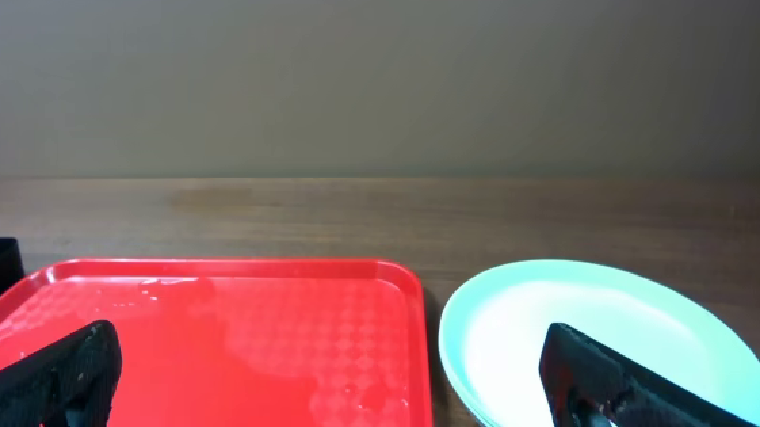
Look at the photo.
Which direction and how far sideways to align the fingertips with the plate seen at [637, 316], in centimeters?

23.5 right

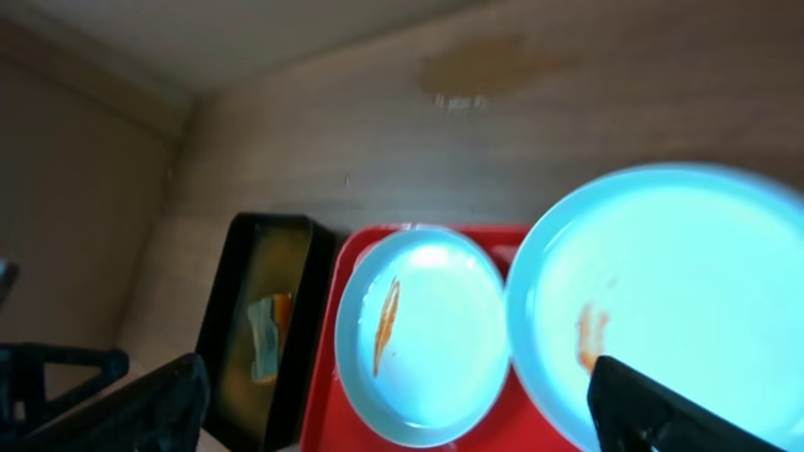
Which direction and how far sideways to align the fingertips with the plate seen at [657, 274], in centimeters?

16.7 right

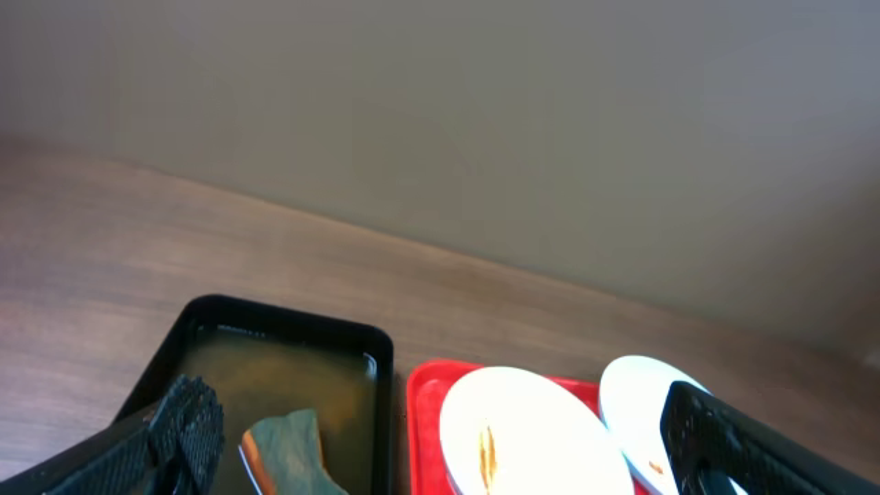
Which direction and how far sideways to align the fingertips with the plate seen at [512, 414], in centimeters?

7.2 right

